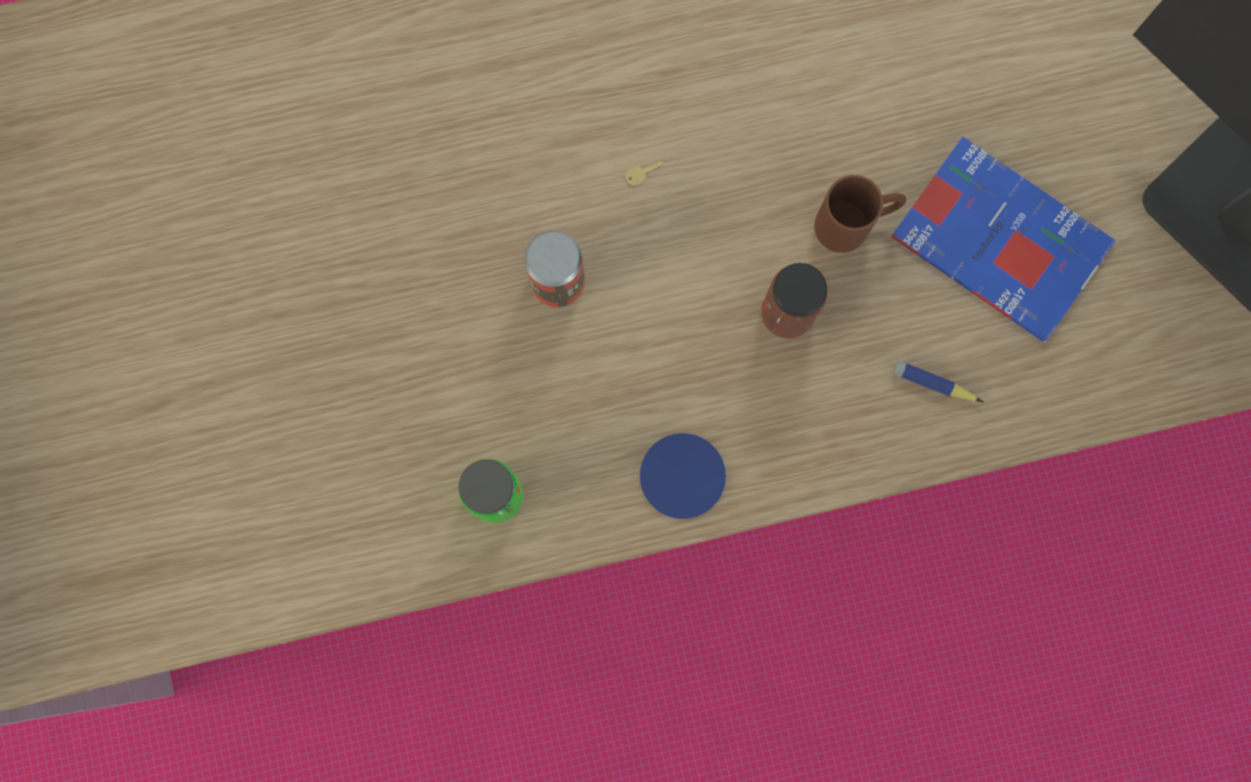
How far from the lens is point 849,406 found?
1793mm

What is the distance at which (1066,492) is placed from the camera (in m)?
2.67

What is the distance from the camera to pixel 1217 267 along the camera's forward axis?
1808mm

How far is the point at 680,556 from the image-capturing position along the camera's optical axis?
8.708ft

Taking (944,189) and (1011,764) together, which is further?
(1011,764)

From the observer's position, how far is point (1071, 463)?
2678mm

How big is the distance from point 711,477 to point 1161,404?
0.55 meters

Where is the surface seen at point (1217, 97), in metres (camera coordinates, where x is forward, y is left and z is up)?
(1.679, -0.663, 0.329)

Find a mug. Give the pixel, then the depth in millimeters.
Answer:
(852, 211), 1825 millimeters

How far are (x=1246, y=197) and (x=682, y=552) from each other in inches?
48.05

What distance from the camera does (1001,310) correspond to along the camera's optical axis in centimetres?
180.1

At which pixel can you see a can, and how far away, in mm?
[555, 268], 1694 mm

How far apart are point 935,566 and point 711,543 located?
39.7cm

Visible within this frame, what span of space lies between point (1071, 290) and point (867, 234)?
0.864ft

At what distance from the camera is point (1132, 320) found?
1809mm

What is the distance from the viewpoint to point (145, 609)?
1758 millimetres

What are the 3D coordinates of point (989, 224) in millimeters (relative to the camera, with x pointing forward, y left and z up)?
(1816, -441, 202)

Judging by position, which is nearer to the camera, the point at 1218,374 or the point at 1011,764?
the point at 1218,374
